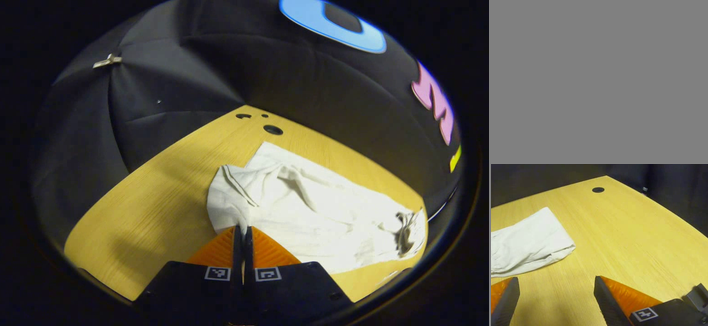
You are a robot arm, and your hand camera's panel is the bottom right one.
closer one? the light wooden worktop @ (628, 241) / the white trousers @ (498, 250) white trousers
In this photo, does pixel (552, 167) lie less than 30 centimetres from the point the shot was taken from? nope
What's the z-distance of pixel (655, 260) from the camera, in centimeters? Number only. 36.6
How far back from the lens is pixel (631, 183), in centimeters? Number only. 78.8
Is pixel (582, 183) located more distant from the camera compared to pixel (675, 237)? yep
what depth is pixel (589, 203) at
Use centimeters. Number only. 54.9
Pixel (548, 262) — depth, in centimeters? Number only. 33.4
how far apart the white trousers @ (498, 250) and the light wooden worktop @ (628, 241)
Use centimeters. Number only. 34.8
